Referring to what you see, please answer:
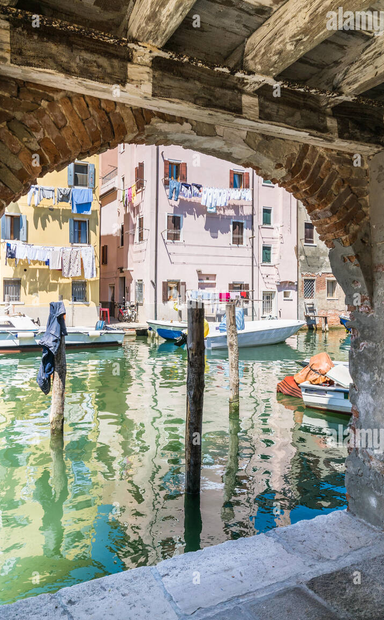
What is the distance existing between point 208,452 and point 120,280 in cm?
2082

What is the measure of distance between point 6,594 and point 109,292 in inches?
1018

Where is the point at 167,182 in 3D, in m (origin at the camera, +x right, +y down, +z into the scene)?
(-1.19, -6.30, 23.40)

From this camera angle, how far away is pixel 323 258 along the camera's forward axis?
27.1 meters

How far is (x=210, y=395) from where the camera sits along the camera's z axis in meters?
11.4

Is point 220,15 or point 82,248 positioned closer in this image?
point 220,15

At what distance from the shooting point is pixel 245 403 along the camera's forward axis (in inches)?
419

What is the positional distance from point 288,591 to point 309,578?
21cm

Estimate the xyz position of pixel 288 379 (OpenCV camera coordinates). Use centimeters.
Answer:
(236, 170, 1134)

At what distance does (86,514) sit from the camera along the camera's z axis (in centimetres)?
564

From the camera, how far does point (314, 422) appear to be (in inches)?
363

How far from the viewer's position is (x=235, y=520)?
18.0 ft

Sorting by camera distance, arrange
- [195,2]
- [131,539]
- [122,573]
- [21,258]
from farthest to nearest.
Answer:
[21,258] → [131,539] → [122,573] → [195,2]

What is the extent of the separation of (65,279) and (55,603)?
20900 millimetres

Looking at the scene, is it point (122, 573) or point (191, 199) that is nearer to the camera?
point (122, 573)

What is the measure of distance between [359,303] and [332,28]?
199cm

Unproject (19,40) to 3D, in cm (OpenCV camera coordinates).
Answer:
(-84, -130, 233)

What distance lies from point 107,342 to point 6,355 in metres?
3.89

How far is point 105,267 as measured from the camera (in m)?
30.2

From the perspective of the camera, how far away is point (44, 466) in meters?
6.97

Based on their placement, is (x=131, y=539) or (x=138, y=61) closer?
(x=138, y=61)

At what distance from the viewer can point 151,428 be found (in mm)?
8847

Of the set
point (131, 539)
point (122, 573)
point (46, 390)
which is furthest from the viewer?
point (46, 390)
